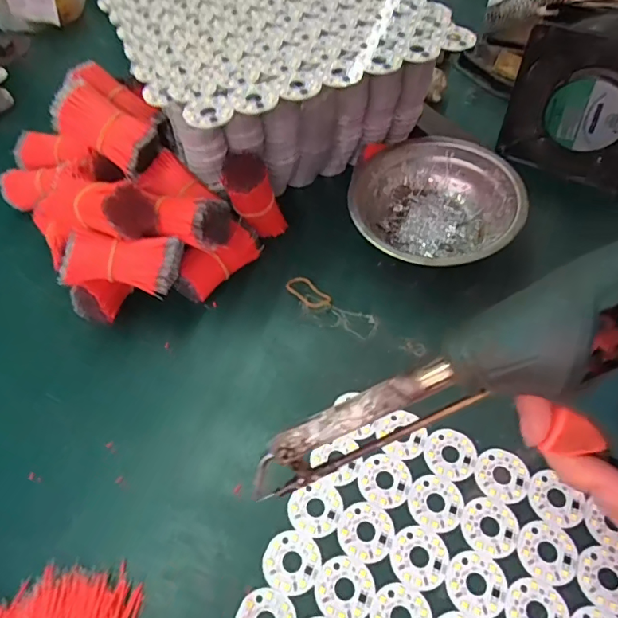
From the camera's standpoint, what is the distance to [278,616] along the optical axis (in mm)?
252

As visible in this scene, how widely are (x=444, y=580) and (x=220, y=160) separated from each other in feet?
1.021

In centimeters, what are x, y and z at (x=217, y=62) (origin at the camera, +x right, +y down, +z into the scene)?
(-6.3, -16.9, 33.7)

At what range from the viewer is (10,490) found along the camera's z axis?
11.60 inches

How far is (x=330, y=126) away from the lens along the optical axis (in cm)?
40.1

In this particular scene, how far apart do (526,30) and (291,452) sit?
0.513m

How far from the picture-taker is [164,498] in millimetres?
290

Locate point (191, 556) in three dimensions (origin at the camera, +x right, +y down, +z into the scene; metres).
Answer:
(-0.065, 0.137, 0.273)

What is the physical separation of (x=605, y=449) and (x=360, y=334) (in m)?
0.172

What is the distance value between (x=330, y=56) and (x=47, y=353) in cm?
28.7

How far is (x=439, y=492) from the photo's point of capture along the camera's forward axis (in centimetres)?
28.4

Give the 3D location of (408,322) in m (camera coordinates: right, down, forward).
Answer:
(0.072, 0.009, 0.354)

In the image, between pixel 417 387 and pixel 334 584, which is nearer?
pixel 417 387

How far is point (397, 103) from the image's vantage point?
1.351 feet

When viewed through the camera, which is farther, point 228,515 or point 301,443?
point 228,515

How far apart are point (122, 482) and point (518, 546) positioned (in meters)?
0.229

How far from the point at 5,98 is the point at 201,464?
18.50 inches

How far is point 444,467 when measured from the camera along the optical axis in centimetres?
29.2

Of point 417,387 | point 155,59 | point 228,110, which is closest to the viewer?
point 417,387

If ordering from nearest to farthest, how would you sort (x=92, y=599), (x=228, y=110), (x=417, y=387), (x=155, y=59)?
(x=417, y=387), (x=92, y=599), (x=228, y=110), (x=155, y=59)

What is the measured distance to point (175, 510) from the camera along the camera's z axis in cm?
28.7

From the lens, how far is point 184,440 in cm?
31.1

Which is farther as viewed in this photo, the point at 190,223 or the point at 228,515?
the point at 190,223
